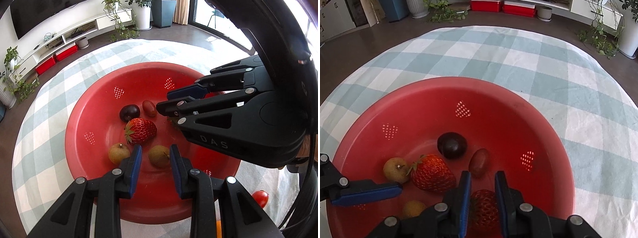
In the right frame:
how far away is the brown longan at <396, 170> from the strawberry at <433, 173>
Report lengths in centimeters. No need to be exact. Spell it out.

Four centimetres.

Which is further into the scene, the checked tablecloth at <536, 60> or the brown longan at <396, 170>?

The checked tablecloth.

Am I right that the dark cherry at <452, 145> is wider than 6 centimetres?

No.

